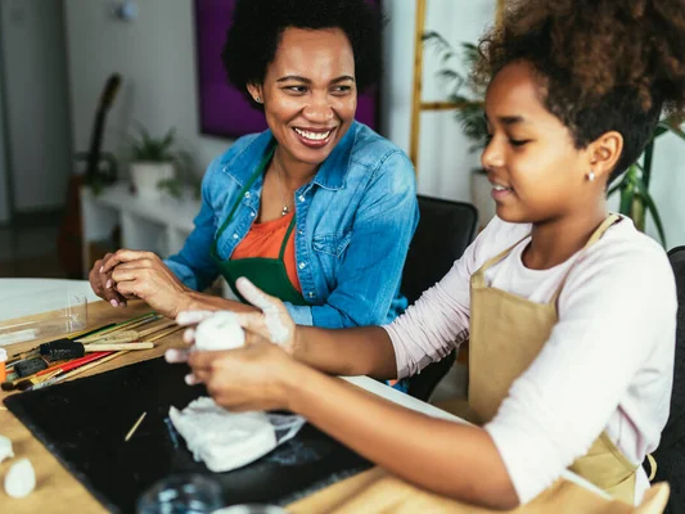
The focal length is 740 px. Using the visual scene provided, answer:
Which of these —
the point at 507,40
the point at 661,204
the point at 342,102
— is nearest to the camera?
the point at 507,40

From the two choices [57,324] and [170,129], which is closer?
[57,324]

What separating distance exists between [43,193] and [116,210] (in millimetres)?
1970

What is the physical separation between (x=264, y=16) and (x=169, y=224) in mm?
1953

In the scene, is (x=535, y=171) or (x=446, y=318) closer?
(x=535, y=171)

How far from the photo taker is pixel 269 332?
110 cm

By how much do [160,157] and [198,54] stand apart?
22.6 inches

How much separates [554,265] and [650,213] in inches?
45.8

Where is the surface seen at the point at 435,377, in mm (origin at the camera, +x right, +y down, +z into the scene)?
(205, 266, 1639)

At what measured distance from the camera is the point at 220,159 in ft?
6.10

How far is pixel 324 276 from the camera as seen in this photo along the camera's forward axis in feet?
5.31

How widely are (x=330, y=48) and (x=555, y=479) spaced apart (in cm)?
102

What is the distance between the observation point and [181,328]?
1.42 meters

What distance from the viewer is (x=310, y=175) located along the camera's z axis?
1681mm

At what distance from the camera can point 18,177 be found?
587 cm

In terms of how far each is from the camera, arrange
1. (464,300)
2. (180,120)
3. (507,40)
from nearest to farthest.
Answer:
(507,40)
(464,300)
(180,120)

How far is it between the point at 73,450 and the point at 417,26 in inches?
73.0

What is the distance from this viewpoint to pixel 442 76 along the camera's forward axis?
104 inches

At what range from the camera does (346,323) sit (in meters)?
1.47

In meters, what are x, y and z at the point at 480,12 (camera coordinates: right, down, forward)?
(0.46, -0.82, 2.48)

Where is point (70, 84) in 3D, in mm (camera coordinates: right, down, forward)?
(-2043, -1296, 5567)

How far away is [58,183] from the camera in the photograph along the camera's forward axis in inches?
238

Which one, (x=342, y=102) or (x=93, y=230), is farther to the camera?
(x=93, y=230)
